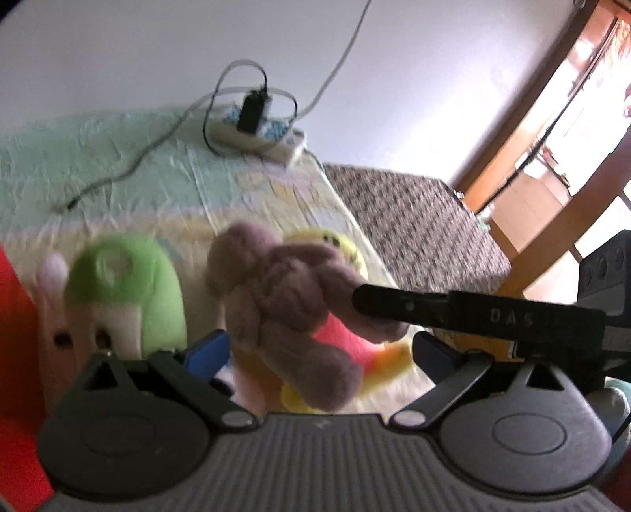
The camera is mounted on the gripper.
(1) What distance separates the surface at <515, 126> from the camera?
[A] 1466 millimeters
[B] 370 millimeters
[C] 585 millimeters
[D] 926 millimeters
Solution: D
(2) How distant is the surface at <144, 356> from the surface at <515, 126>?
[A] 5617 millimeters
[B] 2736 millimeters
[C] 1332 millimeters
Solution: C
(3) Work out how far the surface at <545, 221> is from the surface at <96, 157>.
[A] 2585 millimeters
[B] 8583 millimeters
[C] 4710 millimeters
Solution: A
